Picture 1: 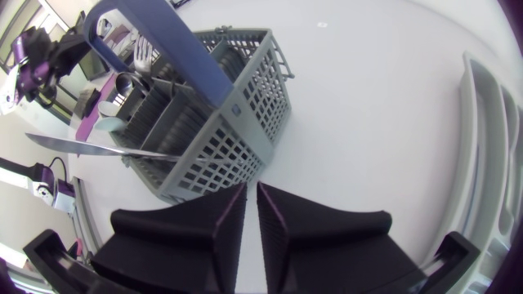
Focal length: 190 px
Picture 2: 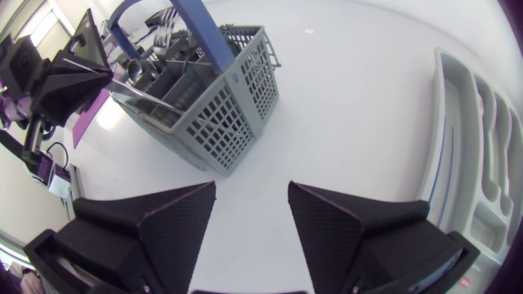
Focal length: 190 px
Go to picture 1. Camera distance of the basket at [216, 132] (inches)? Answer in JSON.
{"result_in": 4.6}
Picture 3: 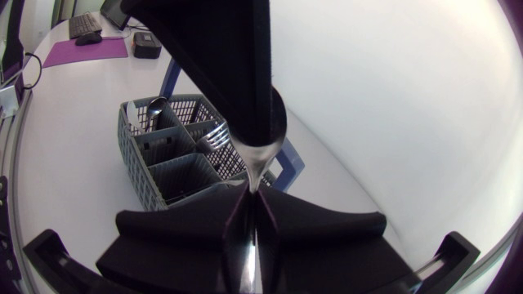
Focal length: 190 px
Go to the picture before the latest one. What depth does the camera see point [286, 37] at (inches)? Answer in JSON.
{"result_in": 14.1}
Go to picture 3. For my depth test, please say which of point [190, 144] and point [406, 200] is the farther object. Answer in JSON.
{"result": "point [406, 200]"}
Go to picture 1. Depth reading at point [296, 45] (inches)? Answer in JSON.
{"result_in": 11.3}
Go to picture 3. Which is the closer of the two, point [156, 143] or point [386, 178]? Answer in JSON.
{"result": "point [156, 143]"}
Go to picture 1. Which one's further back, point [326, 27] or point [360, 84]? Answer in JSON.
{"result": "point [326, 27]"}
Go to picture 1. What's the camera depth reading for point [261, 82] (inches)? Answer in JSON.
{"result_in": 5.7}
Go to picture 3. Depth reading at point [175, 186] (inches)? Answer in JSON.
{"result_in": 9.5}
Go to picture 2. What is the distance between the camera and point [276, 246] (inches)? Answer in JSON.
{"result_in": 6.8}
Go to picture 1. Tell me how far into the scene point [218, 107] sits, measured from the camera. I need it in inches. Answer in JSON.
{"result_in": 4.4}
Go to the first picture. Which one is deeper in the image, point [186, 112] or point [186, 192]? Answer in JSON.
{"result": "point [186, 112]"}
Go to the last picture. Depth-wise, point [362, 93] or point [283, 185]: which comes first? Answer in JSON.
{"result": "point [283, 185]"}
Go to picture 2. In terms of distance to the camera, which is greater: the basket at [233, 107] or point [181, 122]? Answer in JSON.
{"result": "basket at [233, 107]"}
